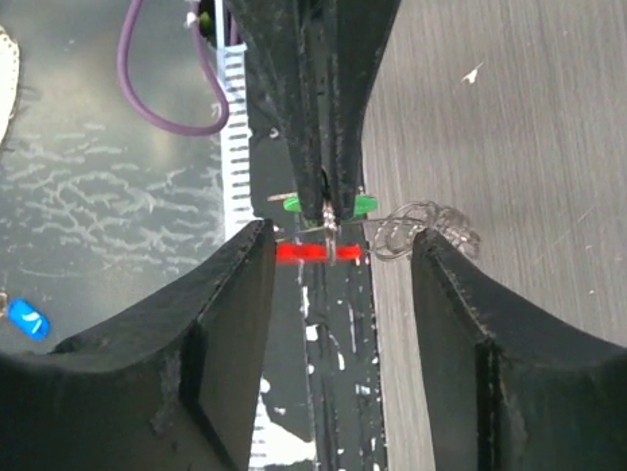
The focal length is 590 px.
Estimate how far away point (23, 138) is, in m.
0.576
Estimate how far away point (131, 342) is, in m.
0.074
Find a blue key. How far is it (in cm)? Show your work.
Location: (24, 316)
Opposite edges: (9, 303), (46, 334)
Apparent span = √((46 - 9)² + (334 - 303)²) = 48 px
Real span ≈ 4.7 cm
Distance = focal length × real span / apparent span = 590 × 4.7 / 48 = 57.8 cm
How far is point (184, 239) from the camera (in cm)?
52.7
